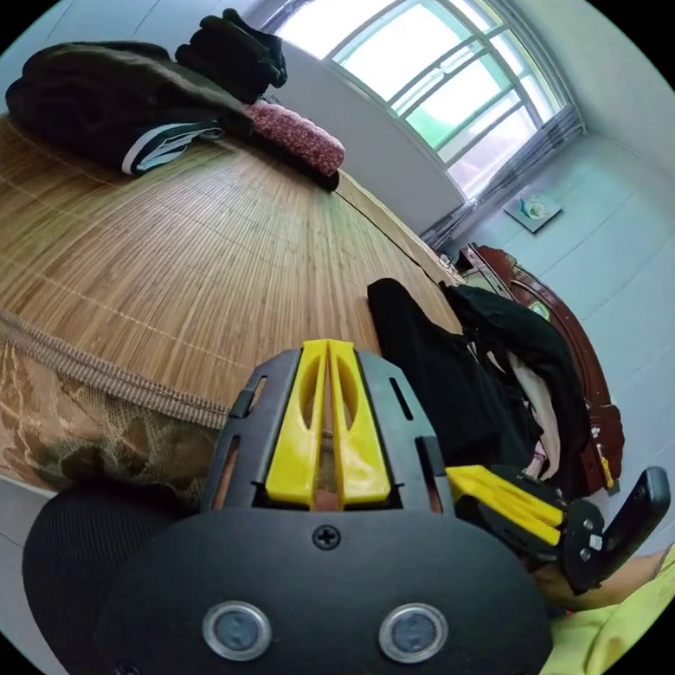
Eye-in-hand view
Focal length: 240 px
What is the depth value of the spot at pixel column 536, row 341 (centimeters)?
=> 88.8
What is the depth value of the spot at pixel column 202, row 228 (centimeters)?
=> 23.4
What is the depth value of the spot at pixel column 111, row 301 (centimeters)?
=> 12.3
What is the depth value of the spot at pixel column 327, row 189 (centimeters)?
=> 74.8
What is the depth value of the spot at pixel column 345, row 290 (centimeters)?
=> 38.4
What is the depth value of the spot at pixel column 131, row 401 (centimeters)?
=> 11.0
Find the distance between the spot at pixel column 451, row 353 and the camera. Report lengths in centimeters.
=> 50.0
